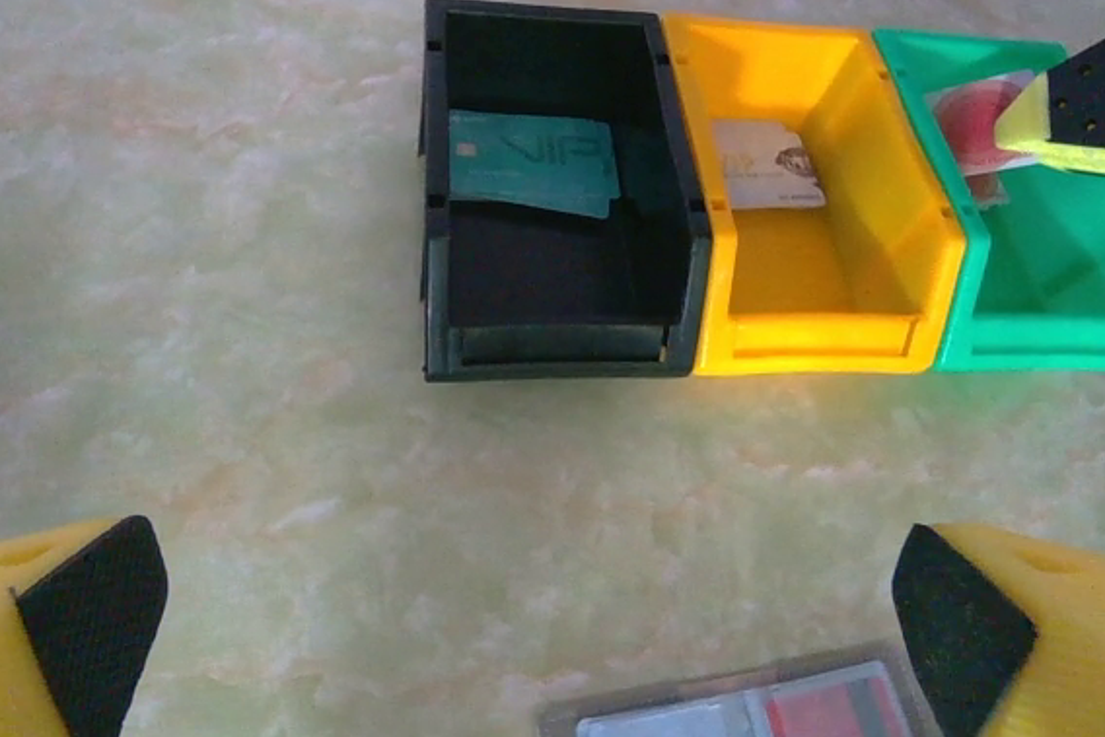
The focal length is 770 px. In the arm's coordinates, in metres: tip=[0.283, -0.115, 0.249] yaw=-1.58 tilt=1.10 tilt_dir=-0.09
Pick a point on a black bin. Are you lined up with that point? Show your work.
Black bin: pixel (563, 347)
Spot straight below the gripper: (432, 688)
Offset right in the picture ≈ 0.043 m
Offset up in the picture ≈ 0.129 m
Picture right, in the arm's axes = (cos(yaw), sin(yaw)) = (cos(-1.58), sin(-1.58)) = (-0.009, -1.000)
Picture up, in the arm's axes = (-sin(yaw), cos(yaw)) = (1.000, -0.009)
Move = offset right × picture right + offset up × picture up = 0.043 × (-0.009, -1.000) + 0.129 × (1.000, -0.009) = (0.129, -0.044) m
Target = tip + move = (0.283, -0.115) + (0.129, -0.044) = (0.412, -0.159) m
Length of the move = √(0.129² + (-0.044)²) = 0.136 m
Lined up (within 0.02 m)? 0.136 ≥ 0.02, so no
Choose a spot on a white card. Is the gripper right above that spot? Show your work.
White card: pixel (769, 170)
Spot straight below the gripper: (432, 688)
Offset right in the picture ≈ 0.169 m
Offset up in the picture ≈ 0.267 m
Picture right, in the arm's axes = (cos(yaw), sin(yaw)) = (cos(-1.58), sin(-1.58)) = (-0.009, -1.000)
Picture up, in the arm's axes = (-sin(yaw), cos(yaw)) = (1.000, -0.009)
Move = offset right × picture right + offset up × picture up = 0.169 × (-0.009, -1.000) + 0.267 × (1.000, -0.009) = (0.265, -0.171) m
Target = tip + move = (0.283, -0.115) + (0.265, -0.171) = (0.548, -0.286) m
Length of the move = √(0.265² + (-0.171)²) = 0.315 m
Lined up (within 0.02 m)? 0.315 ≥ 0.02, so no
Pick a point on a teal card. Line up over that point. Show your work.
Teal card: pixel (534, 162)
Spot straight below the gripper: (432, 688)
Offset right in the picture ≈ 0.032 m
Offset up in the picture ≈ 0.251 m
Picture right, in the arm's axes = (cos(yaw), sin(yaw)) = (cos(-1.58), sin(-1.58)) = (-0.009, -1.000)
Picture up, in the arm's axes = (-sin(yaw), cos(yaw)) = (1.000, -0.009)
Move = offset right × picture right + offset up × picture up = 0.032 × (-0.009, -1.000) + 0.251 × (1.000, -0.009) = (0.251, -0.034) m
Target = tip + move = (0.283, -0.115) + (0.251, -0.034) = (0.534, -0.149) m
Length of the move = √(0.251² + (-0.034)²) = 0.253 m
Lined up to begin with (within 0.02 m)? 0.253 ≥ 0.02, so no
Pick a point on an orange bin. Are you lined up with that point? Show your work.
Orange bin: pixel (814, 347)
Spot straight below the gripper: (432, 688)
Offset right in the picture ≈ 0.161 m
Offset up in the picture ≈ 0.140 m
Picture right, in the arm's axes = (cos(yaw), sin(yaw)) = (cos(-1.58), sin(-1.58)) = (-0.009, -1.000)
Picture up, in the arm's axes = (-sin(yaw), cos(yaw)) = (1.000, -0.009)
Move = offset right × picture right + offset up × picture up = 0.161 × (-0.009, -1.000) + 0.140 × (1.000, -0.009) = (0.139, -0.162) m
Target = tip + move = (0.283, -0.115) + (0.139, -0.162) = (0.422, -0.277) m
Length of the move = √(0.139² + (-0.162)²) = 0.213 m
Lined up (within 0.02 m)? 0.213 ≥ 0.02, so no
